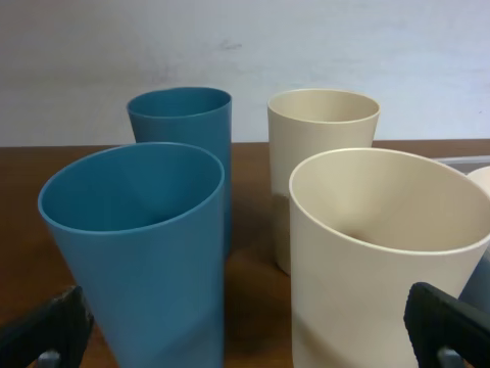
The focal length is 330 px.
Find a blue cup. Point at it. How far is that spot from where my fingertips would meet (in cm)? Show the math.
Where the fingertips would meet: pixel (247, 302), depth ≈ 9.5 cm
Blue cup: pixel (131, 202), depth ≈ 20.9 cm
Ahead = object depth - fingertip depth = 20.9 - 9.5 = 11.4 cm
Right of the fingertips ≈ -7.4 cm
Down from the fingertips ≈ -2.2 cm
Distance = √(ahead² + right² + down²) = √(11.4² + (-7.4)² + (-2.2)²) = 13.8 cm
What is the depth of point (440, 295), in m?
0.081
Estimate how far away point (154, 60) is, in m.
0.558
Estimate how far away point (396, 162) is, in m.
0.187
